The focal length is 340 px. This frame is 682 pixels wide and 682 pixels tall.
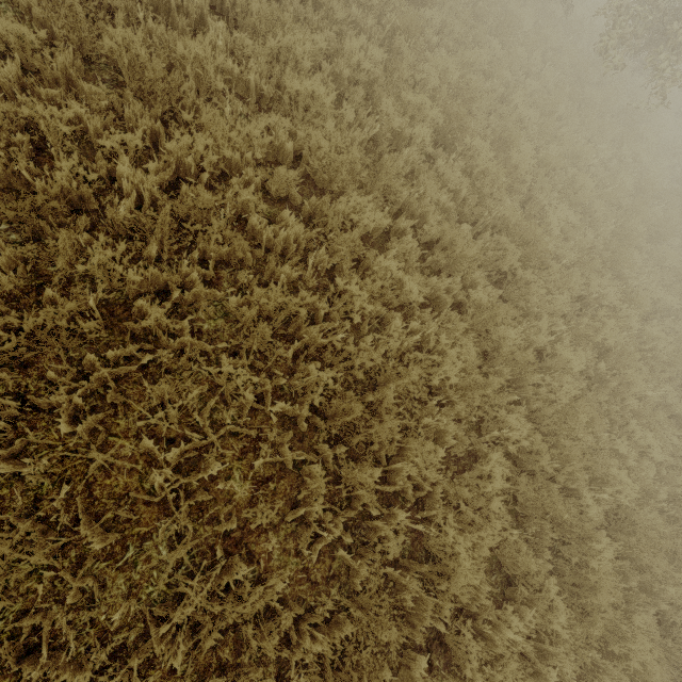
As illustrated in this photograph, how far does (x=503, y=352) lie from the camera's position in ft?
15.3

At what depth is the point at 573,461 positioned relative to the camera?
4.38 meters

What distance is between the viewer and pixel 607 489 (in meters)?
4.64

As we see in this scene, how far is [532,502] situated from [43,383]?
517 cm

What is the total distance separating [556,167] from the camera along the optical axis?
7.81m

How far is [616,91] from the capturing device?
33.3 feet

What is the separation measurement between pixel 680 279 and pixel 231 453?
10.8m

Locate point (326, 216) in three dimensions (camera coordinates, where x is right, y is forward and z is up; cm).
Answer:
(-19, 439, 160)

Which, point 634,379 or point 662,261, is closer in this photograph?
point 634,379

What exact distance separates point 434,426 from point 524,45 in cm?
1067

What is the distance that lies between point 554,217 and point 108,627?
8.22 metres

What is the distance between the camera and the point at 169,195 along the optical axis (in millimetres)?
3586

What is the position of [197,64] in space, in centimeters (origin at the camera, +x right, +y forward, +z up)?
(-165, 391, 317)

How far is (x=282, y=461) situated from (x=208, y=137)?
11.7 ft

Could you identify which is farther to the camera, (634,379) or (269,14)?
(634,379)

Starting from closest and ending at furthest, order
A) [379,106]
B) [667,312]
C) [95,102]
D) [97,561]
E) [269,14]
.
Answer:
[97,561]
[95,102]
[269,14]
[379,106]
[667,312]

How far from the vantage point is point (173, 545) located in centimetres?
278

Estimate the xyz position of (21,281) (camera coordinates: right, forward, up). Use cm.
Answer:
(-267, 285, 49)

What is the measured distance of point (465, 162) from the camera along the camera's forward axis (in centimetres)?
607

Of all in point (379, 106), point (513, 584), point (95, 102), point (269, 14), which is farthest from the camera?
point (379, 106)

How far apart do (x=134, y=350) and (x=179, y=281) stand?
73 centimetres

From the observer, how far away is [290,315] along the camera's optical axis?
391cm

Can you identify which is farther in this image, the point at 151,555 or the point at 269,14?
the point at 269,14
